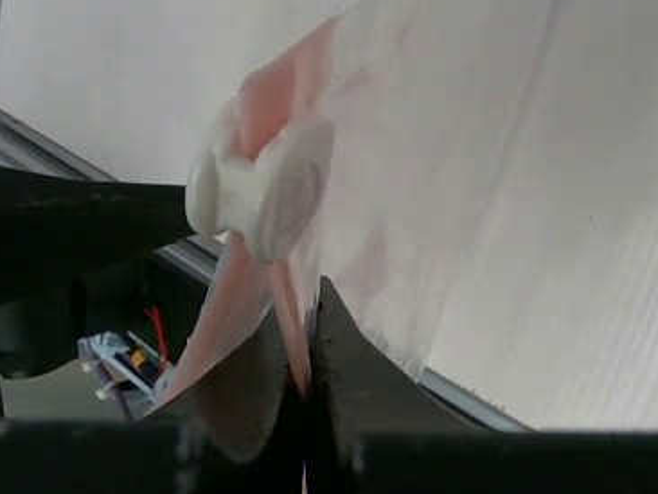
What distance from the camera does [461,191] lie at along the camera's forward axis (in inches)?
14.90

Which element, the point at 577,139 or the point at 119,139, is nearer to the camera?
the point at 577,139

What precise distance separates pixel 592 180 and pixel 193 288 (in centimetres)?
29.5

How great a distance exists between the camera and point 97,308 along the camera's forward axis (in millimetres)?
514

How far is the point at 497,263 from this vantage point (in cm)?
38.2

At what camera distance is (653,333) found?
33.9 centimetres

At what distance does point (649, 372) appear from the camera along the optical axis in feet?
1.12

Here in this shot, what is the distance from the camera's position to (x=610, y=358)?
352 millimetres

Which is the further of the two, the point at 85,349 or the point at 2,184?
the point at 85,349

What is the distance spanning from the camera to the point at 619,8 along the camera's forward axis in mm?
332

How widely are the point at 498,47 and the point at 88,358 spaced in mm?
440

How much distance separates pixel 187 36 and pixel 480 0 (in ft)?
0.77

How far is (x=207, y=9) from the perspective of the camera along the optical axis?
19.25 inches

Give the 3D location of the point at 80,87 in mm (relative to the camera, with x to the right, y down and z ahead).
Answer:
(-210, -135, 587)

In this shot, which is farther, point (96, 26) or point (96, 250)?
point (96, 26)

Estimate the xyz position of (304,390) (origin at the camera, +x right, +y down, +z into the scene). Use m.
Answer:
(-0.004, 0.021, 0.103)

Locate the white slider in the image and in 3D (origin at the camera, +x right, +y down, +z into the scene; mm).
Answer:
(265, 187), at (-11, -10, 117)

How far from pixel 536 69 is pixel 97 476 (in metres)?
0.36
